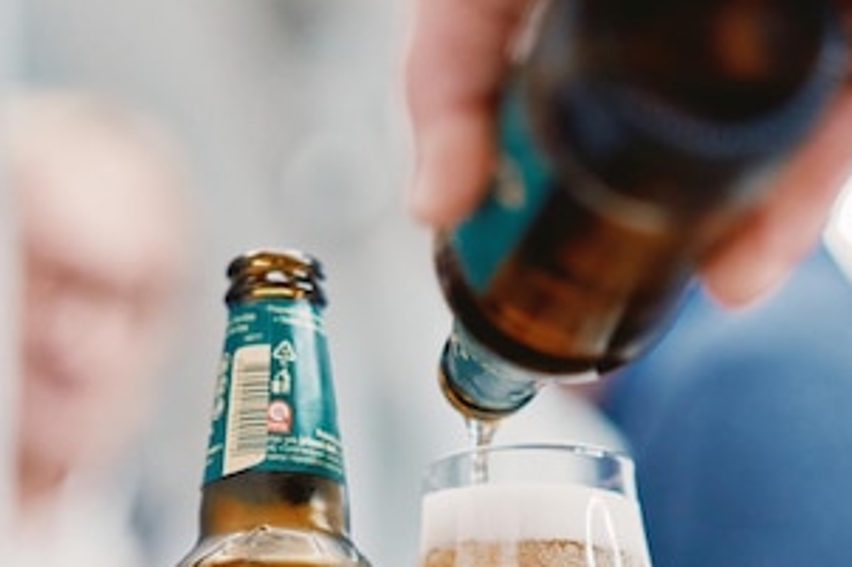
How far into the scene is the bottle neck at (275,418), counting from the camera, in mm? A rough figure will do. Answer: 908mm
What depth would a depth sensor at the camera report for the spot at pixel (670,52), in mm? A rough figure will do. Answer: 709mm
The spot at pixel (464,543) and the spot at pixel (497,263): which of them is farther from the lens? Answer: the spot at pixel (464,543)
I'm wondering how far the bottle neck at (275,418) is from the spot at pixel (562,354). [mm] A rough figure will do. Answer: 139mm
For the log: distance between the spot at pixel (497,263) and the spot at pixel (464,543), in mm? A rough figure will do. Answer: 161mm
